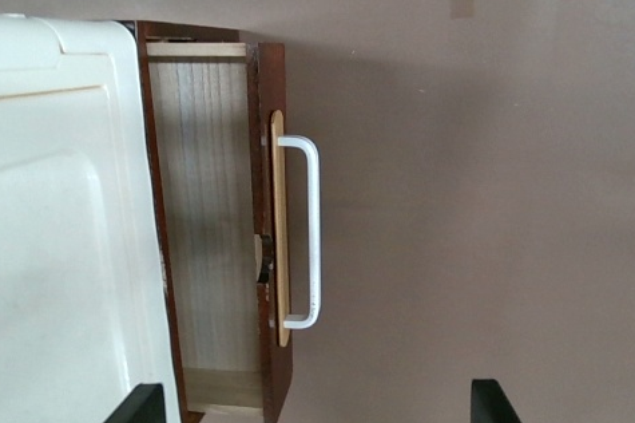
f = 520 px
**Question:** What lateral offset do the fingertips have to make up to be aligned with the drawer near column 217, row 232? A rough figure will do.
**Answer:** Approximately 10 cm left.

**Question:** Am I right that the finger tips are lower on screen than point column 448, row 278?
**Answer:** Yes.

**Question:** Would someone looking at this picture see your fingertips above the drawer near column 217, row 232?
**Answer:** No.

